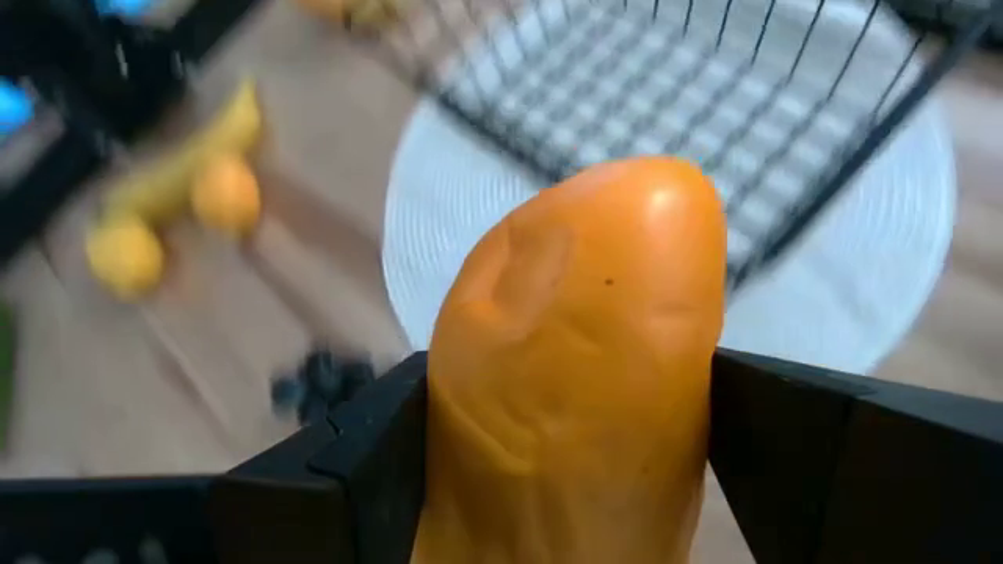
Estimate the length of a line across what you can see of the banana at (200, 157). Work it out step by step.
True size ~ 14.3 cm
Edge pixels: (130, 213), (259, 111)
Size in the image = sqrt((259 - 130)**2 + (213 - 111)**2) = 164 px
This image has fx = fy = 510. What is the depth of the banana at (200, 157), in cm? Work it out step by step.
Depth = focal length * true size / size in the image = 510 * 14.3 / 164 = 44.5 cm
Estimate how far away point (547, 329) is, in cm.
8.1
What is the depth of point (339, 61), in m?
0.48
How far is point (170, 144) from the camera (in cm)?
50.7
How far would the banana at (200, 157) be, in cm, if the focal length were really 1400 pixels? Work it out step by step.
Depth = focal length * true size / size in the image = 1400 * 14.3 / 164 = 122.1 cm
